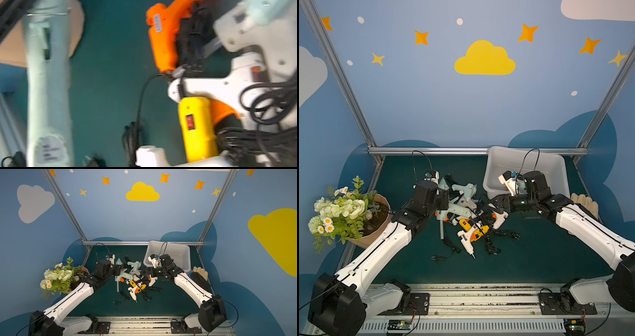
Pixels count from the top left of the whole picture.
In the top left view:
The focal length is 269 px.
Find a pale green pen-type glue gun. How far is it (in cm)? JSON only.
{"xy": [47, 71], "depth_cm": 19.3}
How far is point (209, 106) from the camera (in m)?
0.296
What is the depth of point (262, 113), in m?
0.243
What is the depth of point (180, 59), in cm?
35.5
